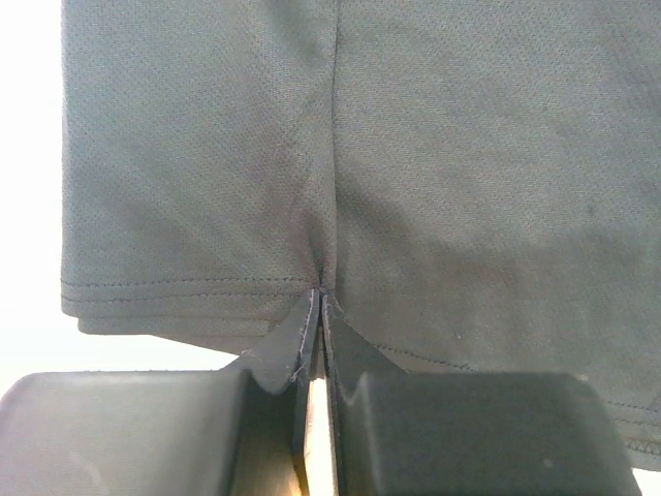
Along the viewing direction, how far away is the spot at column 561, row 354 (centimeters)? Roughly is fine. 15cm, roughly.
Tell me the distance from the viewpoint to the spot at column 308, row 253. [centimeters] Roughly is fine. It's 14cm away.
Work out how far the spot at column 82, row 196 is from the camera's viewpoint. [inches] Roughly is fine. 5in or so.
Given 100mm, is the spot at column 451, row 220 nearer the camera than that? no
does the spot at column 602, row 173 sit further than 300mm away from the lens no
